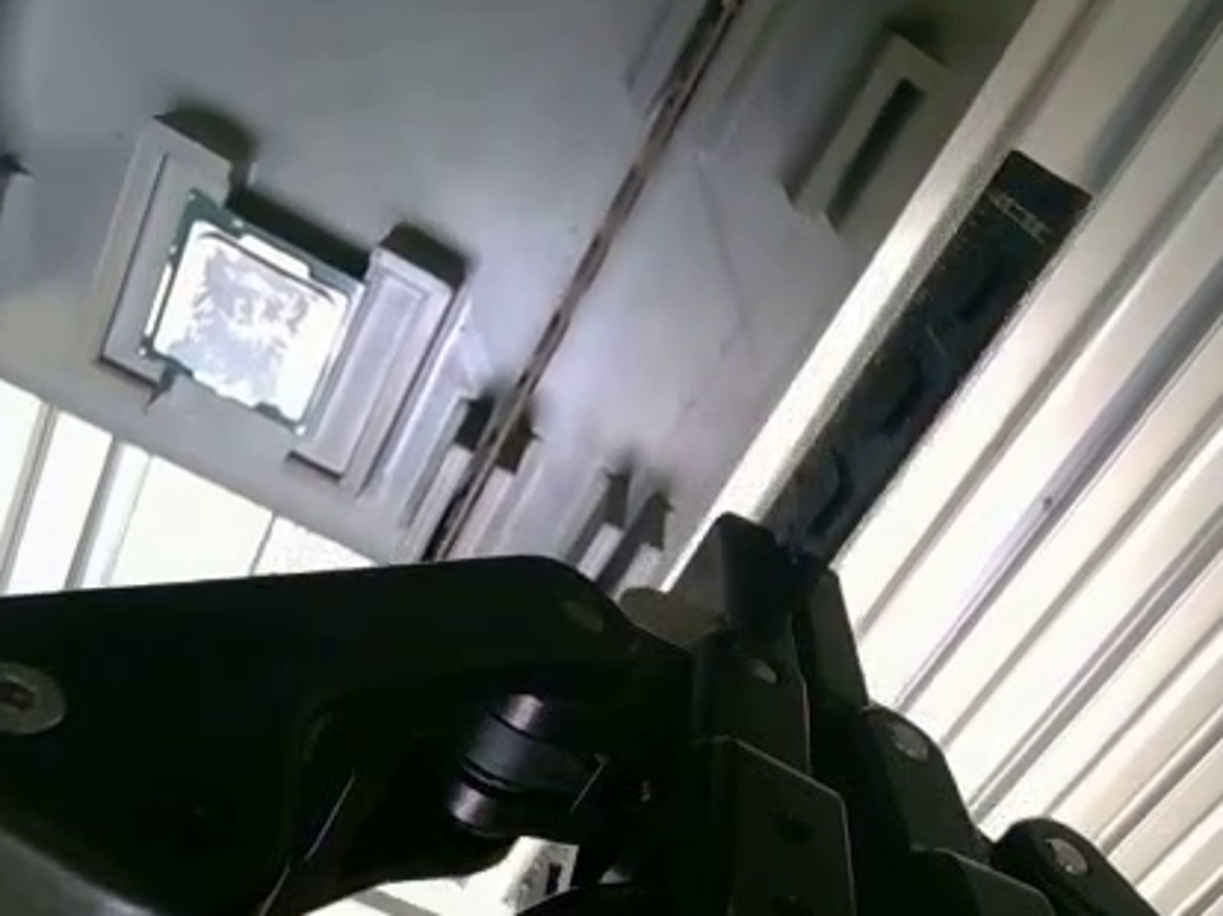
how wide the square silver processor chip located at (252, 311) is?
3.6 centimeters, roughly.
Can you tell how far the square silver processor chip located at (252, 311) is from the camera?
About 23.7 centimeters.
